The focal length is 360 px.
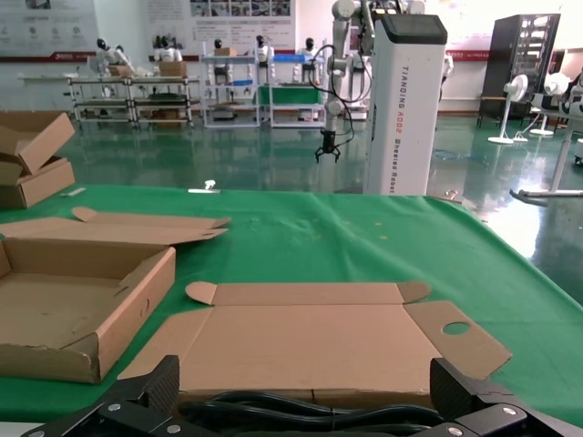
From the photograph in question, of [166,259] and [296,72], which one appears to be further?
[296,72]

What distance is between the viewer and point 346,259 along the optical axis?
0.560 metres

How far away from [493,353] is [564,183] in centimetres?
343.9

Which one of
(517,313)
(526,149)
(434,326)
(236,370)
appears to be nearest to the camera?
(236,370)

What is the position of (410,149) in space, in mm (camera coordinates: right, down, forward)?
(513, -306, 1559)

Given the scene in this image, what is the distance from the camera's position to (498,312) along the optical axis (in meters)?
0.443

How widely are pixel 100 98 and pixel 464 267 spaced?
5226mm

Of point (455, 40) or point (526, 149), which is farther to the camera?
point (455, 40)

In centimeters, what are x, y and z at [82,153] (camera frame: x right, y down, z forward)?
(-212.8, -67.0, 357.7)

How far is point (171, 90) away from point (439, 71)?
4.039m

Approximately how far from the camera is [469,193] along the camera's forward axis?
278.1 centimetres

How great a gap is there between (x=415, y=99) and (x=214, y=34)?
13.471 ft

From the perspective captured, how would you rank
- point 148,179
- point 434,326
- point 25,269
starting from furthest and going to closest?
point 148,179 → point 25,269 → point 434,326

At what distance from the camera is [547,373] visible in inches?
13.78

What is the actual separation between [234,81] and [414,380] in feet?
15.658

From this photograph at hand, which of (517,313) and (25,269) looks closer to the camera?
(517,313)

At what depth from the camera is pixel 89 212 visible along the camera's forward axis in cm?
70.9

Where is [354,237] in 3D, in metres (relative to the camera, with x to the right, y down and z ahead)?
(0.108, 0.031, 0.625)

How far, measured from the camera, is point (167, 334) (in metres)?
0.379

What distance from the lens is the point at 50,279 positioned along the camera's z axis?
1.656ft

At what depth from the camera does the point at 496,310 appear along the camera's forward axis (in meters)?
0.445

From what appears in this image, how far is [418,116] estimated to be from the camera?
150.3cm

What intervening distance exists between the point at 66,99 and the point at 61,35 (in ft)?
2.543
